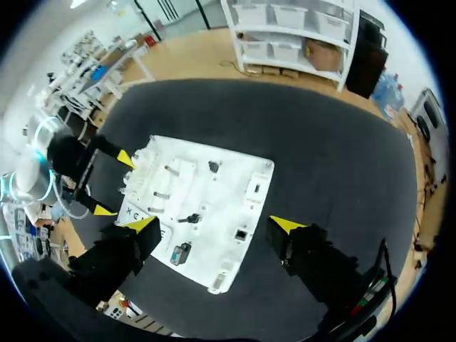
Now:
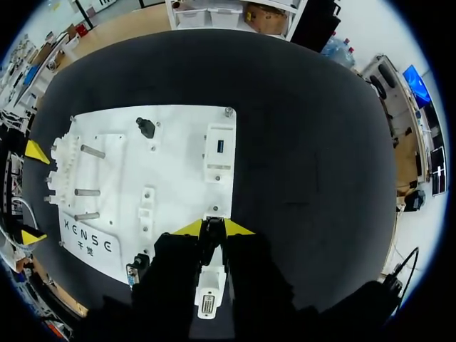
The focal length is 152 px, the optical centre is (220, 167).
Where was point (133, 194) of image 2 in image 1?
[193, 205]
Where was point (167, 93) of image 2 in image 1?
[229, 141]
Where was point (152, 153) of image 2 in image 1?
[213, 182]
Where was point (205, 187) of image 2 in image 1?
[242, 211]
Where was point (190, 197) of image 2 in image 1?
[231, 215]
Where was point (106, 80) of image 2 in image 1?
[182, 114]
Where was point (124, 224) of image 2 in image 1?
[180, 222]
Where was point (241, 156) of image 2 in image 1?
[270, 196]
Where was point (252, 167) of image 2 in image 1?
[276, 205]
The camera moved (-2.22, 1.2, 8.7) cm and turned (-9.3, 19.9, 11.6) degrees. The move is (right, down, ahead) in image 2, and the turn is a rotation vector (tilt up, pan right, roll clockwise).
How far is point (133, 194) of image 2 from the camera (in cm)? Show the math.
In image 1: (193, 205)
Lens distortion: too large to triangulate
Depth by eye: about 15.3 cm
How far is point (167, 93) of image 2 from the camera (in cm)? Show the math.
In image 1: (229, 141)
Lens distortion: too large to triangulate
Depth by eye: about 18.0 cm
